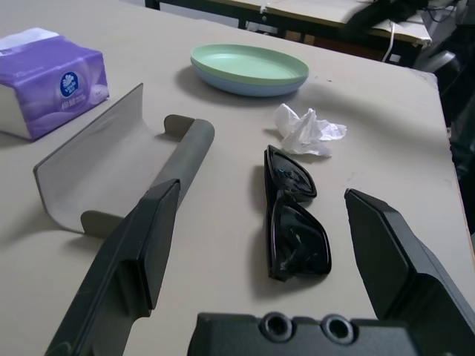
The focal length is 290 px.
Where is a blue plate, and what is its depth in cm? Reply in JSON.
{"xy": [245, 87], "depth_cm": 41.1}
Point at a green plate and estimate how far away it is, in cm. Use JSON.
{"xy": [249, 63], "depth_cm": 52.7}
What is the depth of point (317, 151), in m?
0.337
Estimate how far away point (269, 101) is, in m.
0.438
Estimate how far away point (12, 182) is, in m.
0.250
